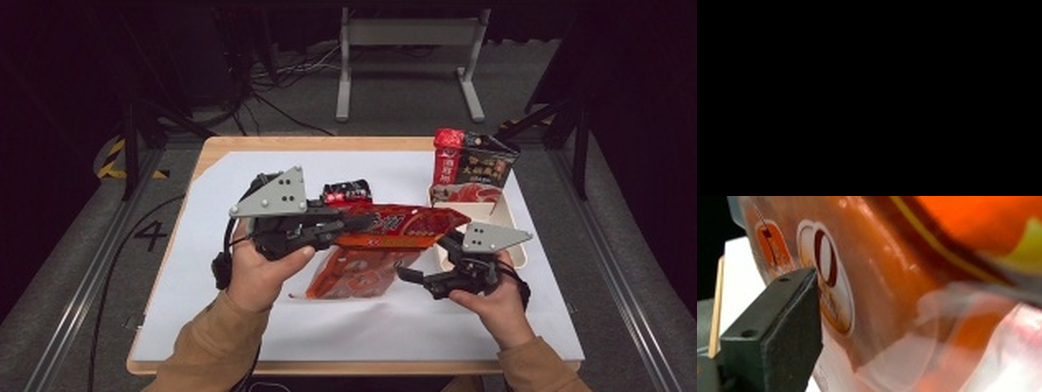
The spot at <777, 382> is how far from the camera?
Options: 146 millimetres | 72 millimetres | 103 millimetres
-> 72 millimetres
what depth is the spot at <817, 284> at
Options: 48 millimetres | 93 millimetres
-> 93 millimetres
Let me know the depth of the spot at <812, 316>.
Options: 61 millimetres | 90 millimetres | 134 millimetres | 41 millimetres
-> 90 millimetres
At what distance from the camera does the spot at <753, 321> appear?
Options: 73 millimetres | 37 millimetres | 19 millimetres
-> 73 millimetres
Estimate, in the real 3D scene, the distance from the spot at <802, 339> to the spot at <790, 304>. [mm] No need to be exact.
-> 9 millimetres
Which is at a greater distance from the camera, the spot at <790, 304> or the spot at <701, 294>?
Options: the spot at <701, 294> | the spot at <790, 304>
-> the spot at <701, 294>
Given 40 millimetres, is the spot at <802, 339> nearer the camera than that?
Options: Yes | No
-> No
